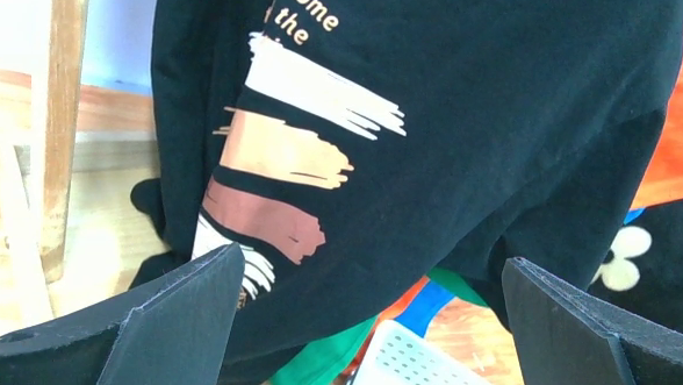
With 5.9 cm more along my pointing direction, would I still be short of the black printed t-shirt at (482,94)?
Yes

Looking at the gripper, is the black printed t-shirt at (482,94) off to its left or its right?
Right, that's it.

